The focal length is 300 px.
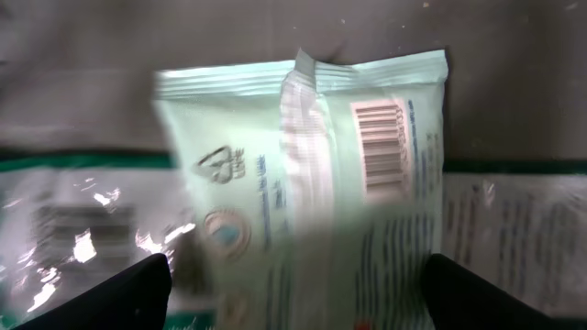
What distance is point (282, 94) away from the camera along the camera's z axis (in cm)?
9.7

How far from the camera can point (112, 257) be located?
9.8 cm

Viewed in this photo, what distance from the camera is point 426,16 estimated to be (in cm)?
9.8

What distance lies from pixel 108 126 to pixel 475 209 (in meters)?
0.129

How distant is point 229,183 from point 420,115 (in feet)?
0.213

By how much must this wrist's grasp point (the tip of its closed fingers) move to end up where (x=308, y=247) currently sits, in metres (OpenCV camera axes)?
(0.005, -0.009, -0.004)

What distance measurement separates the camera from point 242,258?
94 millimetres

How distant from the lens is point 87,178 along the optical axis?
0.323 ft

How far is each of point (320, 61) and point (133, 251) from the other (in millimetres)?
89

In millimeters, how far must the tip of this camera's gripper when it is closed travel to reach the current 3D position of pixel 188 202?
41

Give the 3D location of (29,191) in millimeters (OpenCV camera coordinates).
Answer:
(-89, 9, 98)

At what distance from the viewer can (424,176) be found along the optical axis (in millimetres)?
96

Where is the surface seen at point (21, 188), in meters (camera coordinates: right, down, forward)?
(-0.092, 0.008, 0.098)

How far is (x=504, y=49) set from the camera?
100 mm

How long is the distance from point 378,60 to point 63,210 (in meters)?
0.116

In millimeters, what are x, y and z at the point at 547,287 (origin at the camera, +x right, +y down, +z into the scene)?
(88, 43, 103)

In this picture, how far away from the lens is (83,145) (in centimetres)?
10.3

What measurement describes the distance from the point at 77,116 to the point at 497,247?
0.153 m

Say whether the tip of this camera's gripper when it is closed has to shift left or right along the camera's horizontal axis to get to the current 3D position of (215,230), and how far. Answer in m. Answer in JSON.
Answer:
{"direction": "left", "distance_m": 0.025}

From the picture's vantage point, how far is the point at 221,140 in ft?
0.312

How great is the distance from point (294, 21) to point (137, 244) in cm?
9.1
